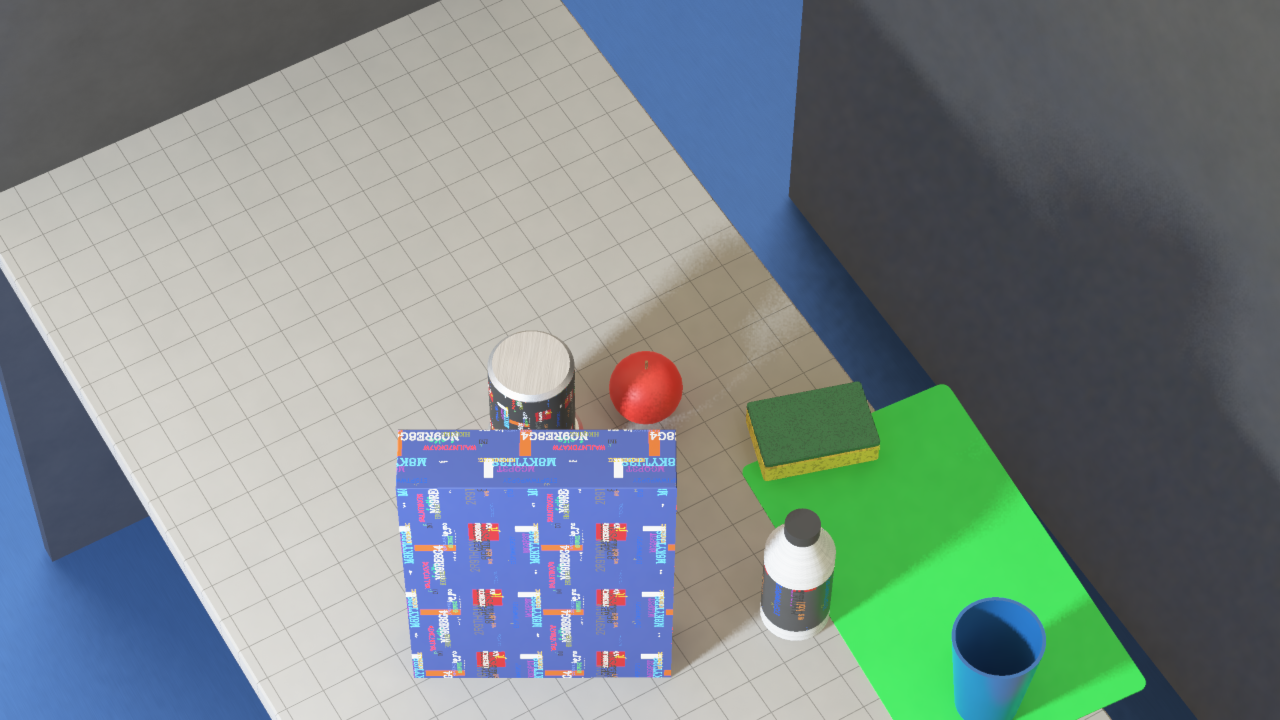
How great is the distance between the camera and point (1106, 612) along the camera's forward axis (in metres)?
3.537

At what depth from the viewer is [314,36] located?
3.139m

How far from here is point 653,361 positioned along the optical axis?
2.886 m

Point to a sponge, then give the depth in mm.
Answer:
(812, 431), 2880 mm

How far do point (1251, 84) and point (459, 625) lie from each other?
0.816 metres

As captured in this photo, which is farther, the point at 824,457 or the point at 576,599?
the point at 824,457

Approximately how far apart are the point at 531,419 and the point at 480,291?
0.252 metres

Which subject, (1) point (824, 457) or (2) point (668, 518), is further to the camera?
(1) point (824, 457)

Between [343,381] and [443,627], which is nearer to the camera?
[443,627]

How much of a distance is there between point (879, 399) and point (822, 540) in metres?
0.996

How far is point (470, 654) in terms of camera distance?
2736 millimetres

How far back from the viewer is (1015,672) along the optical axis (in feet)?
9.012

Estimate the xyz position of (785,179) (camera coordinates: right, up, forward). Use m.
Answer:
(0.172, 0.213, 3.873)

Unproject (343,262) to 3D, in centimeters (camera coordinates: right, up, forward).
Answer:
(-27.3, 9.0, 301.8)

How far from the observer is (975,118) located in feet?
10.875

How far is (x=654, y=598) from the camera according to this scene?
2.663m

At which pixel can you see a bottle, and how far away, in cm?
(797,577), 271.0 cm

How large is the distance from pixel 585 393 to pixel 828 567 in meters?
0.332

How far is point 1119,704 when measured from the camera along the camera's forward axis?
347.2 cm
